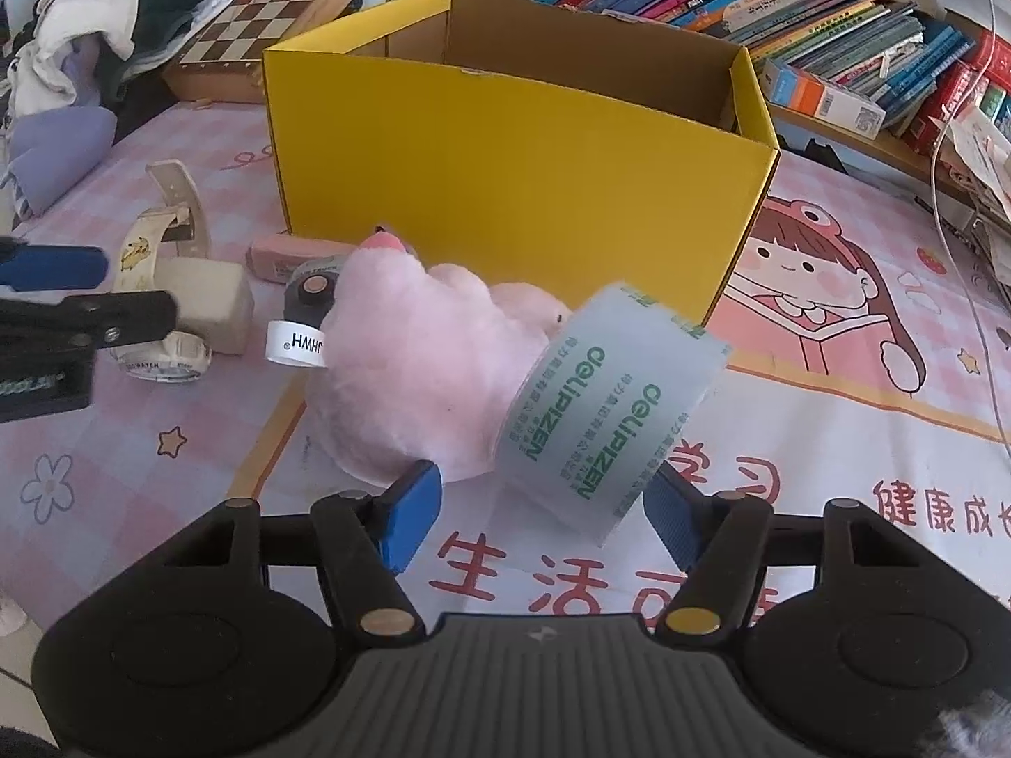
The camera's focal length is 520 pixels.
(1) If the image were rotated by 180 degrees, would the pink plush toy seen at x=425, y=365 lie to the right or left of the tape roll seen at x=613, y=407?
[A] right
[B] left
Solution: A
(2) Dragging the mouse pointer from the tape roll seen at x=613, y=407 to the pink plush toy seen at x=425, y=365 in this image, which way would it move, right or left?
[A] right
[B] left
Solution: B
